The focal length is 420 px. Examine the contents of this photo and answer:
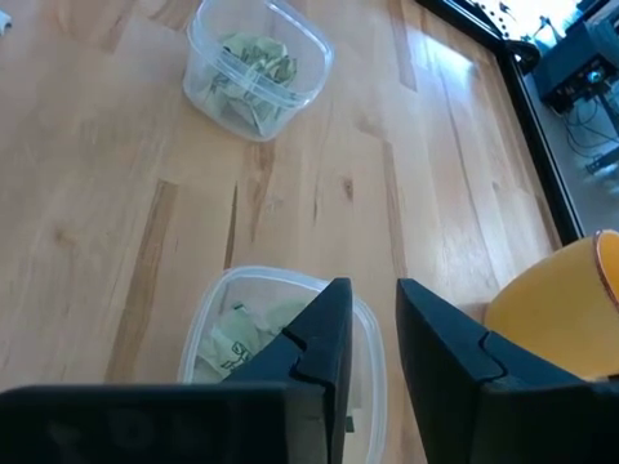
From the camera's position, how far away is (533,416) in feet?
0.158

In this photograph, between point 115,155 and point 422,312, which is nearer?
point 422,312

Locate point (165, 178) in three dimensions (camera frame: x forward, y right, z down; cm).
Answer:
(24.4, -8.0, -3.0)

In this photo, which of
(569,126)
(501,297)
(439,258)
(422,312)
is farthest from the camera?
(569,126)

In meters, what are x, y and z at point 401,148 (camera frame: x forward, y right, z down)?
(0.370, 0.083, -0.074)

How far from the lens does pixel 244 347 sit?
7.22 inches

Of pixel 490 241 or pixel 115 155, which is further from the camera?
pixel 490 241

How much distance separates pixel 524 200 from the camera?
1.432 feet

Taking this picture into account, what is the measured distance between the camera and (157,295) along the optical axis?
211 millimetres

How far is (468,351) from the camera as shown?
0.068 metres

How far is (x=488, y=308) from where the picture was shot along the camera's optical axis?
317 mm

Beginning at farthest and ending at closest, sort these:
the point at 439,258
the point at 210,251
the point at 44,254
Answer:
the point at 439,258, the point at 210,251, the point at 44,254

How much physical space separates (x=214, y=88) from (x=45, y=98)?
0.088m

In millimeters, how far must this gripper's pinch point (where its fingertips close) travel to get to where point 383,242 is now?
198

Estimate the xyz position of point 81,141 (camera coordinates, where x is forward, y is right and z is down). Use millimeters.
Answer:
(231, -119, -48)

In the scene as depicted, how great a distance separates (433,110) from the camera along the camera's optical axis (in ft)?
1.422

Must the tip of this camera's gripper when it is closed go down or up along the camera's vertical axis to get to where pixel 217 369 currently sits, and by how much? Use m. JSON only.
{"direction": "down", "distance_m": 0.040}

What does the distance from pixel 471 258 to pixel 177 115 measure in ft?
0.819

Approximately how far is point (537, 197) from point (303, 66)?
0.321 meters

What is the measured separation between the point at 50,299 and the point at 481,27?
62.3 centimetres

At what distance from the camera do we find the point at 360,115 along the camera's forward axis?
0.365 m

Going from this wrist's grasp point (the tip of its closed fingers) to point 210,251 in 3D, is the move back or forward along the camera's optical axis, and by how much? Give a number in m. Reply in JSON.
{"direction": "forward", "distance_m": 0.128}

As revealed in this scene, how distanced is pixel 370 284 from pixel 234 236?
95 mm

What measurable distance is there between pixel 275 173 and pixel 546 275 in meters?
0.192

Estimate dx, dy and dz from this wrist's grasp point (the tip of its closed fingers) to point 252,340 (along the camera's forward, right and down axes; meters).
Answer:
(0.078, -0.044, 0.030)

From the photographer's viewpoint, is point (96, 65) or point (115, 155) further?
point (96, 65)

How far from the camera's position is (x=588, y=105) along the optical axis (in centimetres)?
318.4
